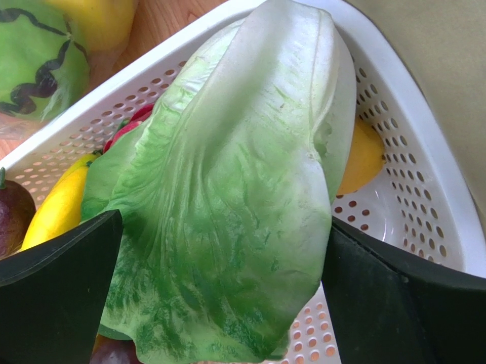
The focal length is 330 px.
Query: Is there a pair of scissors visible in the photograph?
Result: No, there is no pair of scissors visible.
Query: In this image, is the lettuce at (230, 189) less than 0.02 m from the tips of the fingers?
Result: No
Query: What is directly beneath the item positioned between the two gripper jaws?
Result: A white perforated basket and its contents
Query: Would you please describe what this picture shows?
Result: The picture shows a leafy green lettuce between the black jaws of a gripper, above a white perforated basket holding several colourful produce items.
